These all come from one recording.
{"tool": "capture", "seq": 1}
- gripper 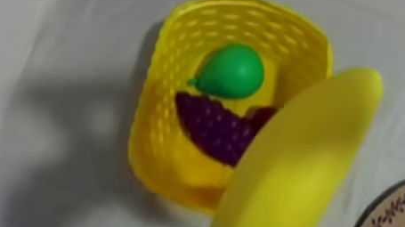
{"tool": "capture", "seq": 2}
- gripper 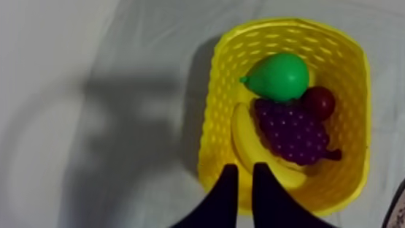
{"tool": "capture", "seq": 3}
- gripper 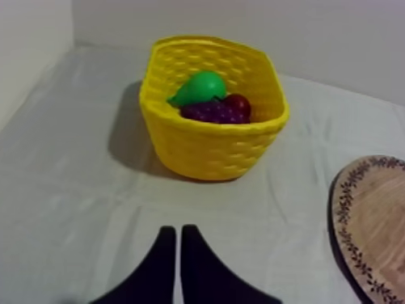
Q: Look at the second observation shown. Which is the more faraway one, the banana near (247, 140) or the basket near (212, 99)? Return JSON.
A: {"estimate": "banana"}
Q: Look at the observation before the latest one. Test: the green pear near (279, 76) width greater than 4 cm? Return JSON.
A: {"estimate": true}
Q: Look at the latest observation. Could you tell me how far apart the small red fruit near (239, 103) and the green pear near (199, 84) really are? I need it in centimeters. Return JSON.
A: {"estimate_cm": 7.2}
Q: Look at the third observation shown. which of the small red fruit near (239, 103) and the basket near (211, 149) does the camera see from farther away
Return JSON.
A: {"estimate": "small red fruit"}
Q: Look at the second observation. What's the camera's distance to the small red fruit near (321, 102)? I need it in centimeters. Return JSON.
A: {"estimate_cm": 37.3}
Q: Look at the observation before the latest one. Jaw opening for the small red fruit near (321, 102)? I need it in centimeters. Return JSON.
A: {"estimate_cm": 4.8}
